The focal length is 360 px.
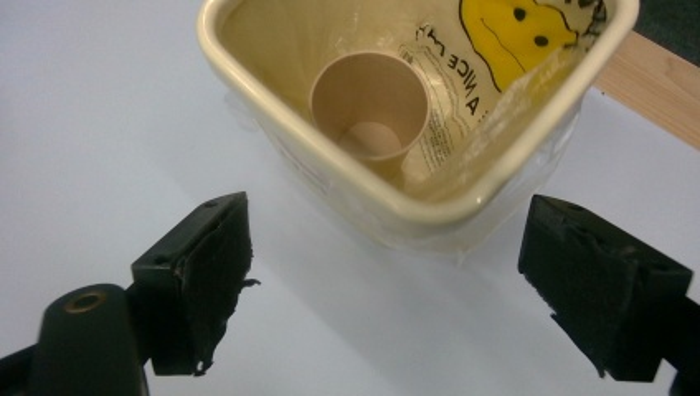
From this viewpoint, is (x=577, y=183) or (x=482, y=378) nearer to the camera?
(x=482, y=378)

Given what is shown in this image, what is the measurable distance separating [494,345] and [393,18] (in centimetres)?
25.3

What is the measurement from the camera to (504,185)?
136 mm

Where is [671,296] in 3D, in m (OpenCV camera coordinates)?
(0.057, 0.017, 0.063)

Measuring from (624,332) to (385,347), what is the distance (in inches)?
8.37

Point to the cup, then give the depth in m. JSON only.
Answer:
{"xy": [370, 106], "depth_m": 0.272}

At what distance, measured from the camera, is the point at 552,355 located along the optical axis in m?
0.257

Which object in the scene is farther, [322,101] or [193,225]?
[322,101]

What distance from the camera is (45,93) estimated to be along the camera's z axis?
1.045ft

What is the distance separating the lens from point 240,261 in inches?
3.45

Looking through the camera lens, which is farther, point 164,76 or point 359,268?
point 164,76

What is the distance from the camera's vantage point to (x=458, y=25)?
24.5 cm

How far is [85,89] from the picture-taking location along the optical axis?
1.046 ft

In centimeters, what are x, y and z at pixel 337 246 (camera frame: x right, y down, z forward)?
(-0.8, 3.7, 27.9)

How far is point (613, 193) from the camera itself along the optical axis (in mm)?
287

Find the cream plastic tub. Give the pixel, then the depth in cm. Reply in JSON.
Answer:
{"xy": [331, 155], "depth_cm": 14.1}

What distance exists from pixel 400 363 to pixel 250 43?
0.232 meters

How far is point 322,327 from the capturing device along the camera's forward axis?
264mm
